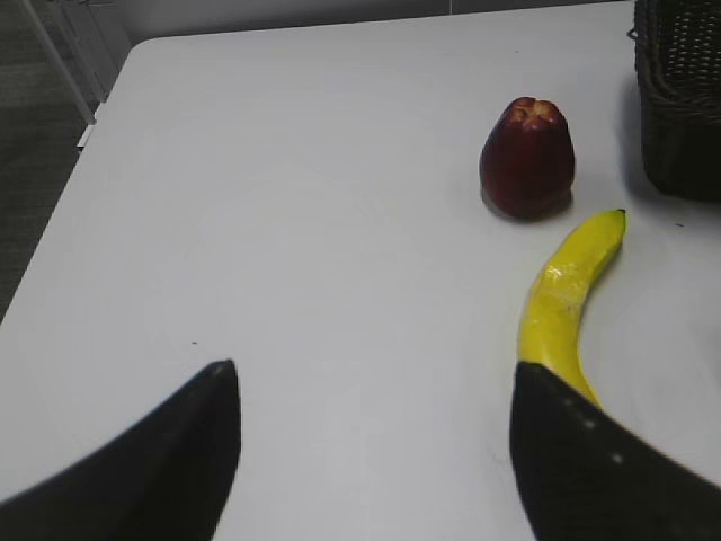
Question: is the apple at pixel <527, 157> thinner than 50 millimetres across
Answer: No

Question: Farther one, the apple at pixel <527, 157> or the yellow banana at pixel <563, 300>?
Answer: apple

